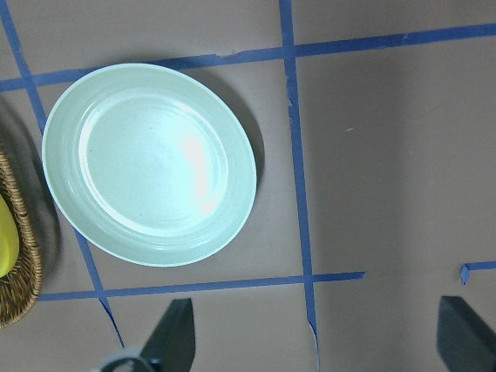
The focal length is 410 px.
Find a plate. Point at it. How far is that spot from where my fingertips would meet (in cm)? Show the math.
Where the fingertips would meet: at (315, 306), depth ≈ 15.9 cm
Plate: at (150, 165), depth ≈ 39.0 cm
Ahead = object depth - fingertip depth = 39.0 - 15.9 = 23.1 cm
Right of the fingertips ≈ -14.1 cm
Down from the fingertips ≈ -7.9 cm
Distance = √(ahead² + right² + down²) = √(23.1² + (-14.1)² + (-7.9)²) = 28.2 cm
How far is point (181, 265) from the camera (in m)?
0.44
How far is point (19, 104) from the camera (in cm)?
37.6
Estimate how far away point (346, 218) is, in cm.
41.6
